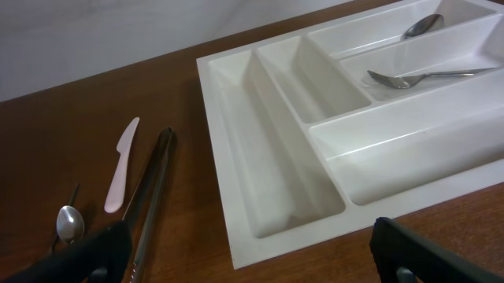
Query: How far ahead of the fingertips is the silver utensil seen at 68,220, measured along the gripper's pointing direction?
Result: Looks like 0.135 m.
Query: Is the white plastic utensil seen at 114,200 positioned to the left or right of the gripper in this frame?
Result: Left, that's it.
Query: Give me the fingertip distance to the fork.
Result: I'd put it at 0.339 m.
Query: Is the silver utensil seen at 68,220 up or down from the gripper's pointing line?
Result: Move down.
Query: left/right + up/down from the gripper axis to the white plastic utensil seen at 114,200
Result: It's 0.161 m left and 0.119 m down.
